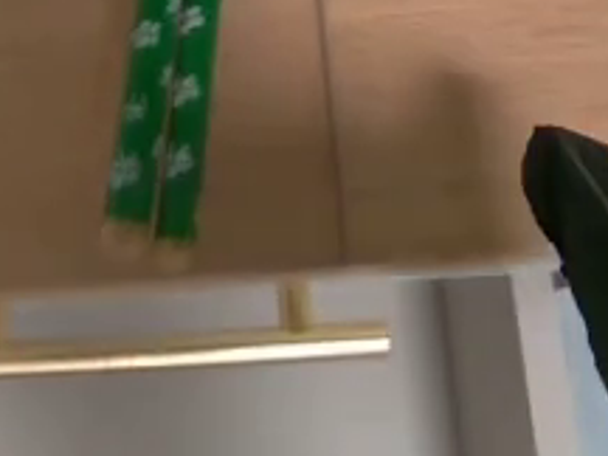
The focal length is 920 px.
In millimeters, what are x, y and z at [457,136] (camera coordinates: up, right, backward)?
(17, 26, -172)

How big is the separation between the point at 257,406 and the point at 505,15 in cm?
38.7

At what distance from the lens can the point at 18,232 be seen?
0.163 metres

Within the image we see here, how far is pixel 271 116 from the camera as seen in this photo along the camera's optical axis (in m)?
0.170

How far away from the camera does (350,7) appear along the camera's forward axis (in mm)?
175

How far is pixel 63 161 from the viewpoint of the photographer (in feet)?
0.545

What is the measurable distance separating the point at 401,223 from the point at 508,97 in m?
0.030

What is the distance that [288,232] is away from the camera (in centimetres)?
16.7

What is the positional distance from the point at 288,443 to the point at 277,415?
1.6 cm

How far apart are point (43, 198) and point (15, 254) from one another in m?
0.012

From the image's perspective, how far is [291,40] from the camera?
0.568 feet

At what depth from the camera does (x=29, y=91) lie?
16.7 cm

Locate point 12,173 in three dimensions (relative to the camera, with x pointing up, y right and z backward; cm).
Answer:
(1.0, -5.4, -16.5)

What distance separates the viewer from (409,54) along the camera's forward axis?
174mm

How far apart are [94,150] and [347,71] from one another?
1.92 inches

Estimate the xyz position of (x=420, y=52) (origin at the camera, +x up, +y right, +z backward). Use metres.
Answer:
(0.032, 0.020, -0.174)

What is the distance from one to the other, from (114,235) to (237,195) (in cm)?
2.4

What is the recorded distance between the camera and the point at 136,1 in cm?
16.8
